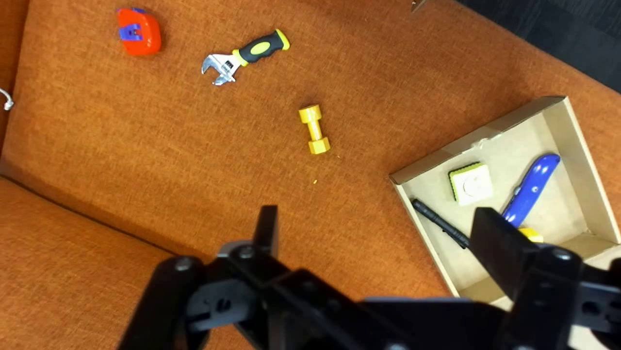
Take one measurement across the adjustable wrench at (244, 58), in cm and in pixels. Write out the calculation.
Physical size ≈ 11.3 cm
Edges: (216, 70), (289, 42)
Apparent size = √((289 - 216)² + (70 - 42)²) = 78 px
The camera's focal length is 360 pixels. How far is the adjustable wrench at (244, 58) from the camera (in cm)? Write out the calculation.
Depth = focal length · physical size / apparent size = 360 · 11.3 / 78 = 52.2 cm
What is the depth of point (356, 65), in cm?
50.9
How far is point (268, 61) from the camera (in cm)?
51.3
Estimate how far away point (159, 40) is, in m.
0.506
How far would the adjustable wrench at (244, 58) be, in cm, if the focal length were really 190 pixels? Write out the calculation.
Depth = focal length · physical size / apparent size = 190 · 11.3 / 78 = 27.5 cm
